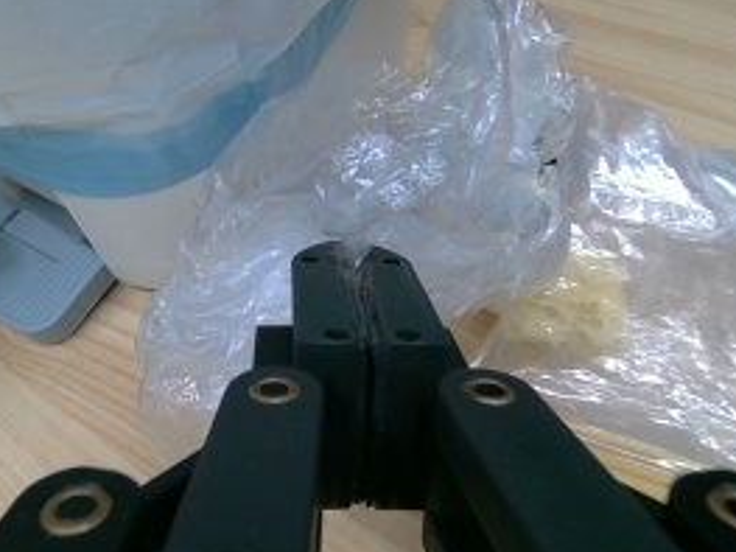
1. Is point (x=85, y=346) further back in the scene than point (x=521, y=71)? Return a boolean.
true
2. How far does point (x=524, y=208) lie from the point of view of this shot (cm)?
14.7
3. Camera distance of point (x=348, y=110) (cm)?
15.7
